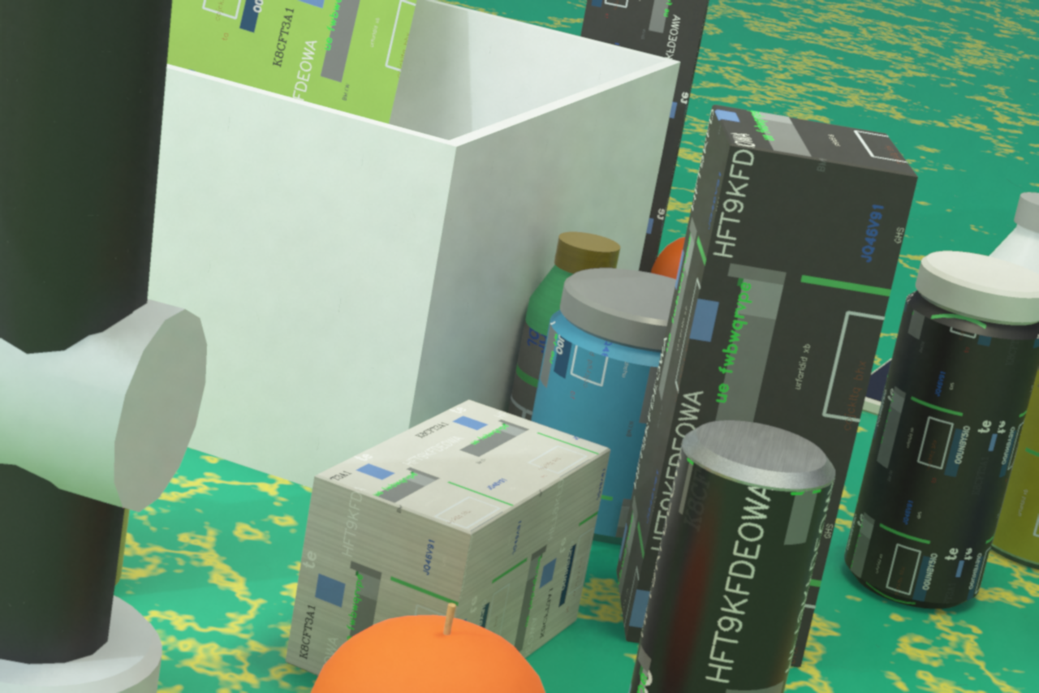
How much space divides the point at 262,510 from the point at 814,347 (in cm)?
25.7

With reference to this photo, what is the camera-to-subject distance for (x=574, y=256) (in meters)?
1.05

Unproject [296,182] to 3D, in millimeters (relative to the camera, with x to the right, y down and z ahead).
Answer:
(-97, -71, 962)

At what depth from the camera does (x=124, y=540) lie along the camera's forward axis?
2.856 feet

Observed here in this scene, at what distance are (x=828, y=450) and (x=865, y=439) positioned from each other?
319 millimetres

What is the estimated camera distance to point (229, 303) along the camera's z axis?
99.0 cm

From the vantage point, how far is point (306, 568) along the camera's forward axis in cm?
82.0

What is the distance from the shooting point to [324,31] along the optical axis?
117.3cm

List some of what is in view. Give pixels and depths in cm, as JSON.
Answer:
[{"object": "jar", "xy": [946, 431], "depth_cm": 95.6}]

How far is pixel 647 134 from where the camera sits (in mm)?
1179

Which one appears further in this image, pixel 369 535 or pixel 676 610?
pixel 369 535

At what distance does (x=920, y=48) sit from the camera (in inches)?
96.56

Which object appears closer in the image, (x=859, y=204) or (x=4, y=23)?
(x=4, y=23)

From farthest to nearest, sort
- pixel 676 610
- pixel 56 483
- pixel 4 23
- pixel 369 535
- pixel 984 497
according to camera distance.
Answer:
pixel 984 497, pixel 369 535, pixel 676 610, pixel 56 483, pixel 4 23

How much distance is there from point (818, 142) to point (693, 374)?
0.337 feet

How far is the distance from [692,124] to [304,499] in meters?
0.95

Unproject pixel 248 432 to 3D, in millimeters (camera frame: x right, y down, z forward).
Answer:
(-122, 39, 1002)

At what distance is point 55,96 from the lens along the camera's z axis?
0.66m
